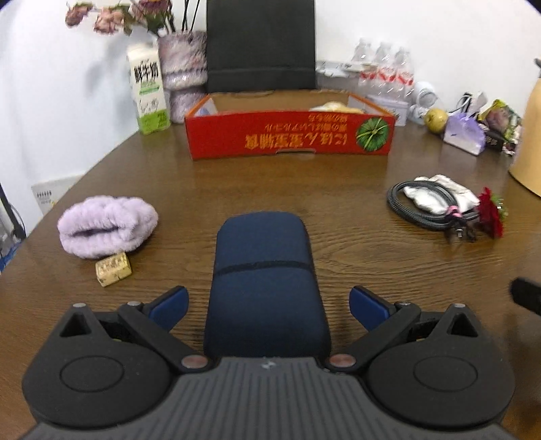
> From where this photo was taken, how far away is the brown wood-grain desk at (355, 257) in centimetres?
20.3
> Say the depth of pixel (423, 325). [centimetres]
7.9
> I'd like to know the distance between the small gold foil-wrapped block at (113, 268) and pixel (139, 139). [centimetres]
44.0
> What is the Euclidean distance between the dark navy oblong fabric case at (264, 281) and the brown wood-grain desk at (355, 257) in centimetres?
9.4
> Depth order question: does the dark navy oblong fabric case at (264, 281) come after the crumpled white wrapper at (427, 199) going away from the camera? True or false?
False.
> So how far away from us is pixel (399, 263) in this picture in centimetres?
19.3
